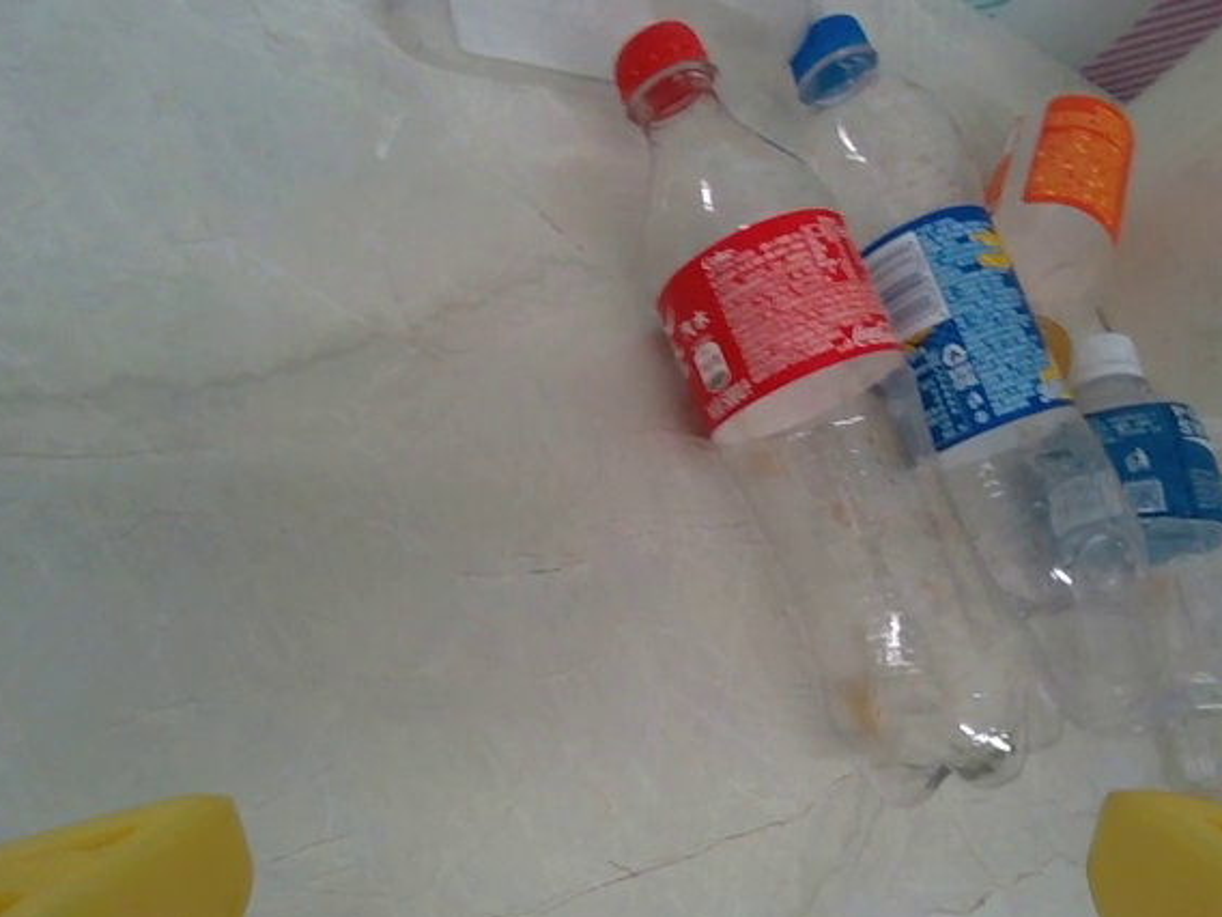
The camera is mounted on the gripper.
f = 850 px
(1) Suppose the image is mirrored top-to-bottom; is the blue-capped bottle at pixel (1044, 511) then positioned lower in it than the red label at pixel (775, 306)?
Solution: No
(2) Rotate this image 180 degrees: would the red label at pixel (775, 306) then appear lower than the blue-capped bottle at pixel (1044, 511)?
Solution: Yes
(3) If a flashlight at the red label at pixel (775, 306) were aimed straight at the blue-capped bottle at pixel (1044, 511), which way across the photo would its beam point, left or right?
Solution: Right
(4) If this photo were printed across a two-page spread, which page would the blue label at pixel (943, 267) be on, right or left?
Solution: Right
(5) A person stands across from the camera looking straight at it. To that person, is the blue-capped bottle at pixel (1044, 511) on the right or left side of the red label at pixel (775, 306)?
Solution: Left
